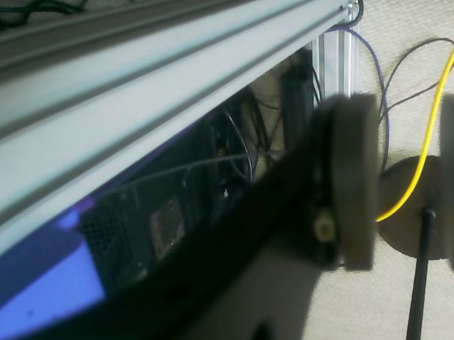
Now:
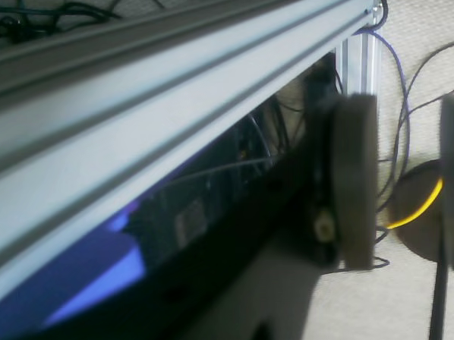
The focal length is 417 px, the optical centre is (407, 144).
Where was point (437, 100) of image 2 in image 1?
[416, 97]
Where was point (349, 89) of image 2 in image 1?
[326, 87]
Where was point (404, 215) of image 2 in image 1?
[382, 210]
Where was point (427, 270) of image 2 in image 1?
[409, 266]
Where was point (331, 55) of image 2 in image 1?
[306, 50]
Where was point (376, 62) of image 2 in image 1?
[354, 59]
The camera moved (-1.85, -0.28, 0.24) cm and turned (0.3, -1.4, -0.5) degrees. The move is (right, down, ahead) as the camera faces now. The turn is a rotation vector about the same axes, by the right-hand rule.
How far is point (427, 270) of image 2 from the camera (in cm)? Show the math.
In image 1: (409, 266)
Lens distortion: small
Corrected for the turn = (409, 266) rotated by (-0.3, 1.4, 0.5) degrees = (418, 268)
Parallax in x = 418 - 427 = -9 px, too small to triangulate
Depth by eye ≈ 88.6 cm
